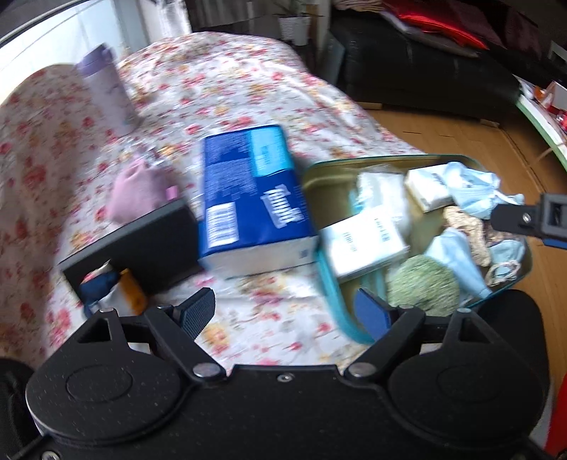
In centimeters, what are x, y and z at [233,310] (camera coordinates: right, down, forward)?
(-5.0, 7.7, 24.4)

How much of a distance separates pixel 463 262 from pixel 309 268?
0.16 meters

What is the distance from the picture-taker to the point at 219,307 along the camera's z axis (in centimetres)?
24.6

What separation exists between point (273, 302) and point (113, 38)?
61.91 inches

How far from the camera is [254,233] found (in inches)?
8.64

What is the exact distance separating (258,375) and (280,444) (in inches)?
0.89

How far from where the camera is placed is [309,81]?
462mm

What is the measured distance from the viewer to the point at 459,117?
3.587ft

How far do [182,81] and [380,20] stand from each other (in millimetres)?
1047

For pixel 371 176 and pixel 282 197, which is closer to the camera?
pixel 282 197

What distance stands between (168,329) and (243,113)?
412 millimetres

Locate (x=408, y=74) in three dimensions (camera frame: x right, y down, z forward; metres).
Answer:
(0.515, -0.656, 0.877)

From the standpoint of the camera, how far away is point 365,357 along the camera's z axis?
6.5 cm

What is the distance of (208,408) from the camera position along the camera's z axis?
4.8 cm

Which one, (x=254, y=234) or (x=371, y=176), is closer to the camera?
(x=254, y=234)

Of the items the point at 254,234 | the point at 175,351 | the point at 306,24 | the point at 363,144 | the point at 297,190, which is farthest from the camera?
the point at 306,24

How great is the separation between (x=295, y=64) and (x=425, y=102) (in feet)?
2.67

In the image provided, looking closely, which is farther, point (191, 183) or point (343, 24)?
point (343, 24)

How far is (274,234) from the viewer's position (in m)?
0.22

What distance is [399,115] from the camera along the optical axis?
1.07m

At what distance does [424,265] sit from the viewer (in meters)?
0.20

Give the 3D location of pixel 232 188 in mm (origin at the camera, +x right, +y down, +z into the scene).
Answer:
(-49, -39, 243)

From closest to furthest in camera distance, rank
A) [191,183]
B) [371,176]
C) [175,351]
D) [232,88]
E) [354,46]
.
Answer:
[175,351] → [371,176] → [191,183] → [232,88] → [354,46]
